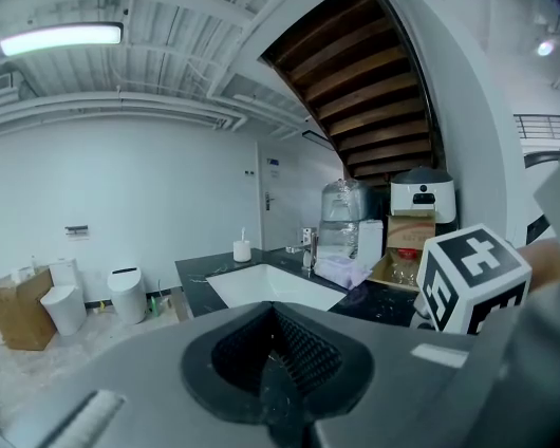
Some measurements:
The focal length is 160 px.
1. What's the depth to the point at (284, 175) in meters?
approximately 3.43 m
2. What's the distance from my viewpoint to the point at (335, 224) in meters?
approximately 1.70 m
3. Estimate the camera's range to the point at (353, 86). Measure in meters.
approximately 1.36 m
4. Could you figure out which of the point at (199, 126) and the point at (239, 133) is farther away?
the point at (239, 133)
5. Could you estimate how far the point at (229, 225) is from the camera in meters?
approximately 2.61 m
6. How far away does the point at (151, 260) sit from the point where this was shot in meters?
approximately 1.79 m
